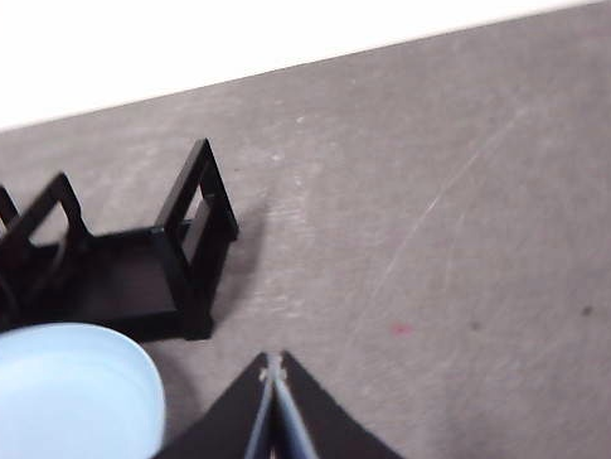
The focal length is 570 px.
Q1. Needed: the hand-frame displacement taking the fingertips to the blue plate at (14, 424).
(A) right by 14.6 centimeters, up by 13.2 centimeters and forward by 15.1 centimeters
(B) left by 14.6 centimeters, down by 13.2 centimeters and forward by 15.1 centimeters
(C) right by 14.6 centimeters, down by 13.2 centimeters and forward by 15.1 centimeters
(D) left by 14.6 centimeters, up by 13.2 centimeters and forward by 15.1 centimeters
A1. (B) left by 14.6 centimeters, down by 13.2 centimeters and forward by 15.1 centimeters

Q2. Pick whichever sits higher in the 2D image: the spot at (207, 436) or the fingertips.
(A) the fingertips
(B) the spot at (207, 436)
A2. (A) the fingertips

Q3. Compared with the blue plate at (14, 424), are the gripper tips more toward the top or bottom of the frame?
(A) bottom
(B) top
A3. (B) top

